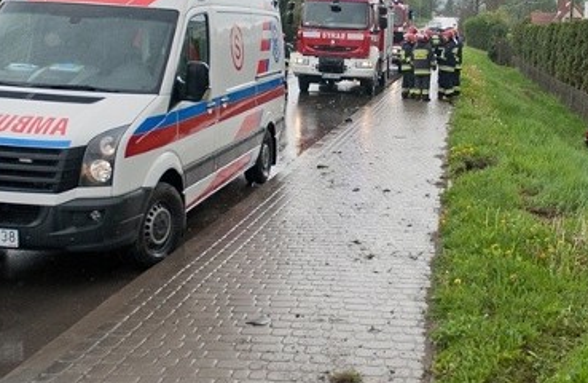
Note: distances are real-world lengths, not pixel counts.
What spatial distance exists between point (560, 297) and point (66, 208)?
378 centimetres

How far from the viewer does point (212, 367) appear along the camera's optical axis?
4.95 metres

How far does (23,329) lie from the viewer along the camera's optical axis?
5880mm

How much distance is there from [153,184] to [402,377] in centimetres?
315

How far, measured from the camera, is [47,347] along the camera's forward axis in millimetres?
5426

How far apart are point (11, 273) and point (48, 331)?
136cm

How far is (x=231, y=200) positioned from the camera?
10064 mm

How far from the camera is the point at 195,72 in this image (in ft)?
24.0

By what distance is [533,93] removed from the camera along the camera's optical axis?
36.7 meters

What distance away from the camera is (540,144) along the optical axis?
44.9 feet

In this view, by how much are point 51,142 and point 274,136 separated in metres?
5.40

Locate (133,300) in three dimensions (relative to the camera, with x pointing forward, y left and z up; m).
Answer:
(6.22, 1.20, -0.82)

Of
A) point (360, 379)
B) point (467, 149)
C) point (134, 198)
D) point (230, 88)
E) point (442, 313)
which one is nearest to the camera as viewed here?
point (360, 379)

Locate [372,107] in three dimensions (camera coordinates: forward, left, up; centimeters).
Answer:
(2054, -203, 217)

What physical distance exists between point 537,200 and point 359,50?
582 inches

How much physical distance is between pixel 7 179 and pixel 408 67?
1722 centimetres

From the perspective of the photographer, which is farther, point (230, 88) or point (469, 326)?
point (230, 88)

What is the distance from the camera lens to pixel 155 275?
6888mm

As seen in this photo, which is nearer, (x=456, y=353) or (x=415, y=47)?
(x=456, y=353)

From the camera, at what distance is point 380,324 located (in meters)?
5.64

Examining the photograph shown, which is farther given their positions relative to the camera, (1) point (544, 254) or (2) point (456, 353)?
(1) point (544, 254)

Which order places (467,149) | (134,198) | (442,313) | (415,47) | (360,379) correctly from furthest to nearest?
(415,47)
(467,149)
(134,198)
(442,313)
(360,379)

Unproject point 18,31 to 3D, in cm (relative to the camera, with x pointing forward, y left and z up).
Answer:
(766, 255, 150)
